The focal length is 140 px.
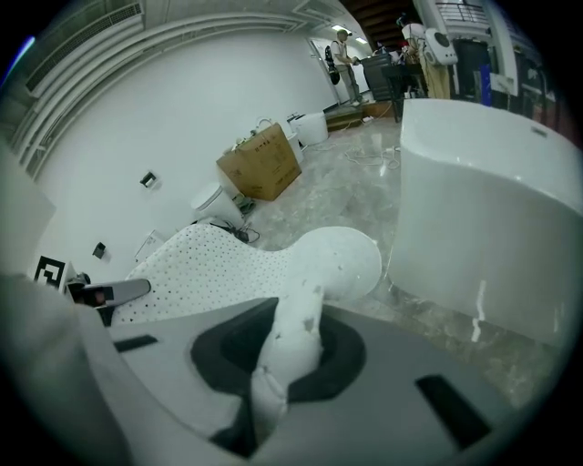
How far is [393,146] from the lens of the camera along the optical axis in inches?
43.66

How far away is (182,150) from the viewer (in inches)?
52.36

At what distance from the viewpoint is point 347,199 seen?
962 millimetres

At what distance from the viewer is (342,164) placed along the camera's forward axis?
1.312m

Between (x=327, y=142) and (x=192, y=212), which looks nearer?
(x=192, y=212)

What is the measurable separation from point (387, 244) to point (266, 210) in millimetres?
1121

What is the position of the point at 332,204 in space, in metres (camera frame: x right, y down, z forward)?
(0.365, -0.213, 1.013)

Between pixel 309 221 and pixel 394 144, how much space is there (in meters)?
1.359

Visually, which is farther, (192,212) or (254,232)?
(192,212)

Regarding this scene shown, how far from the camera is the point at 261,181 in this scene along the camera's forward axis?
132.3cm

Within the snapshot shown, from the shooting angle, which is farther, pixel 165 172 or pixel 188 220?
pixel 188 220

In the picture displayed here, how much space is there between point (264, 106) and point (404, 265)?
2680mm

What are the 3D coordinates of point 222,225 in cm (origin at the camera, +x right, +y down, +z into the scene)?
(-55.4, -6.1, 117.4)

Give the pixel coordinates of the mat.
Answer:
[286,351]

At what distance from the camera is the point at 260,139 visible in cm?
115.3

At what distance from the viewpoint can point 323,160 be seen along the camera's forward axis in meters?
1.571

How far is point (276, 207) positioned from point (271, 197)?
0.169 m

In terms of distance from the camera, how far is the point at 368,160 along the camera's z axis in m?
1.140
